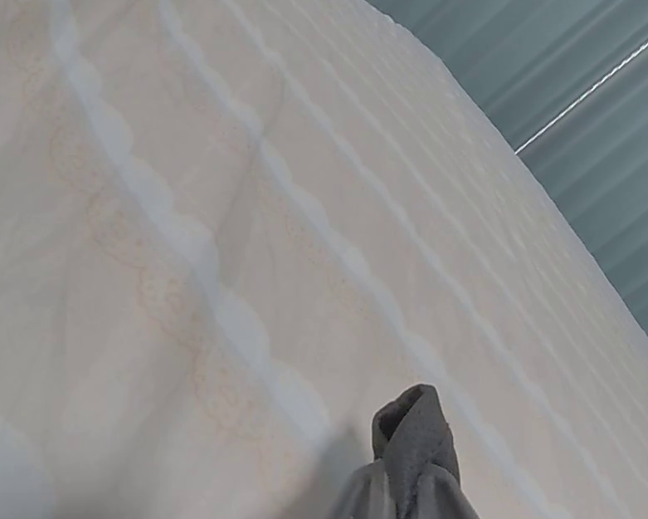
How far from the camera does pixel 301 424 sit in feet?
0.413

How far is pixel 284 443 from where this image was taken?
4.65 inches

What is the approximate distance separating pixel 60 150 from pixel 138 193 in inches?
1.10

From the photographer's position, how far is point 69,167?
0.406ft

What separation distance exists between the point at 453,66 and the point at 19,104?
1.419 metres

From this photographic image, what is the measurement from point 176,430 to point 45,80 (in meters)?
0.124

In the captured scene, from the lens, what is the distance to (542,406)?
236 mm

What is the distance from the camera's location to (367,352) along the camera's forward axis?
0.544 ft

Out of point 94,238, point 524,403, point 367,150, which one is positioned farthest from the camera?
point 367,150

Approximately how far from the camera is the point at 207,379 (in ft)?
0.380

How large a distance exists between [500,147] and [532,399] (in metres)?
0.679

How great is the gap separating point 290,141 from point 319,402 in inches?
5.57

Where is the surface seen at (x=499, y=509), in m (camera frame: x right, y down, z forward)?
(0.070, 0.105, 0.155)

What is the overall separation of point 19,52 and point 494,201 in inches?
17.57

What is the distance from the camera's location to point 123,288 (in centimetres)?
11.5

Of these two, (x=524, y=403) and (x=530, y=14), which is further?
(x=530, y=14)

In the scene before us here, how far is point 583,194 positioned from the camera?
116.9 cm

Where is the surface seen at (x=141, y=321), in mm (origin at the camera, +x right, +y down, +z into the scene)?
(-49, 17, 113)

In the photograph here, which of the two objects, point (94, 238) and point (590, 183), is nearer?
point (94, 238)

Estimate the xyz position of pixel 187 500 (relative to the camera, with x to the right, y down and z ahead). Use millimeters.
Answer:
(-33, 55, 92)

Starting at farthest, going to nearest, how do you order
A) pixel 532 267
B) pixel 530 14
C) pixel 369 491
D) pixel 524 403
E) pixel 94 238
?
pixel 530 14, pixel 532 267, pixel 524 403, pixel 94 238, pixel 369 491

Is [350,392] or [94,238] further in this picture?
[350,392]

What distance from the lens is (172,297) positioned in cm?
12.4
